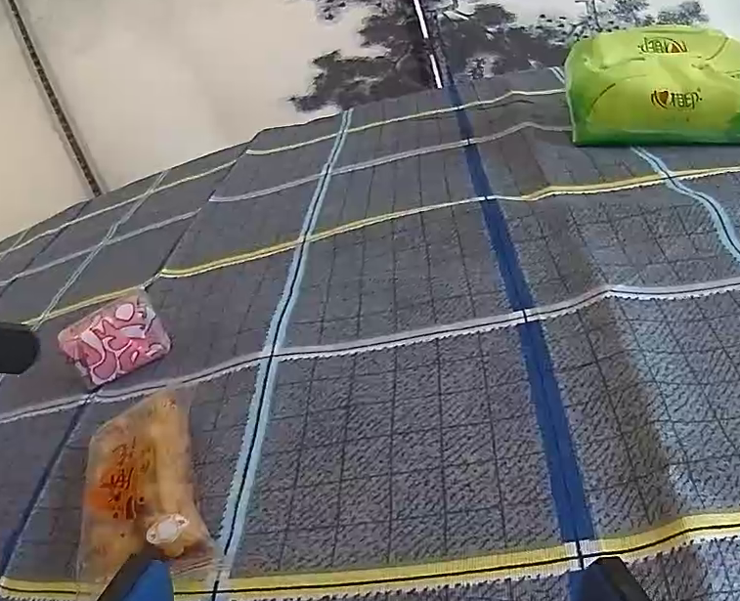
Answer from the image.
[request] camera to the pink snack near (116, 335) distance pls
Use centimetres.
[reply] about 26.9 cm
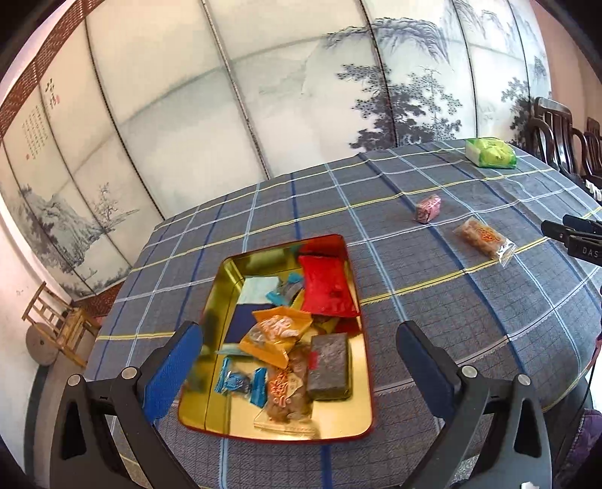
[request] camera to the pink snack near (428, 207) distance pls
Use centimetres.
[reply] about 31.6 cm
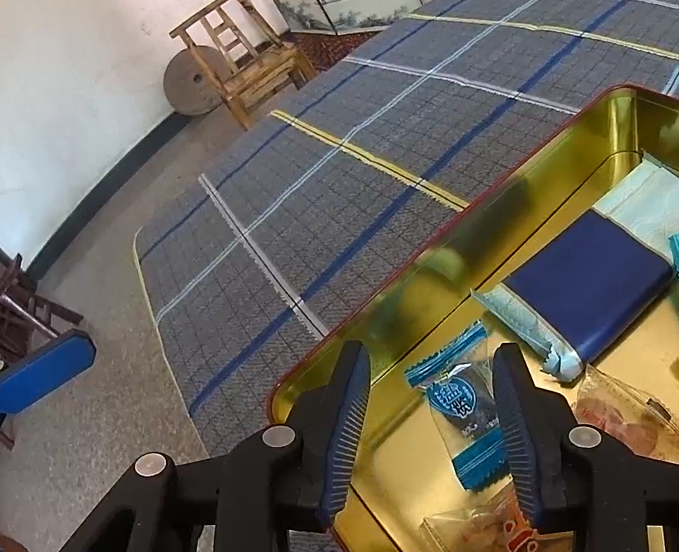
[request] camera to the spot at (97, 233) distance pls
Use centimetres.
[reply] about 249.1 cm
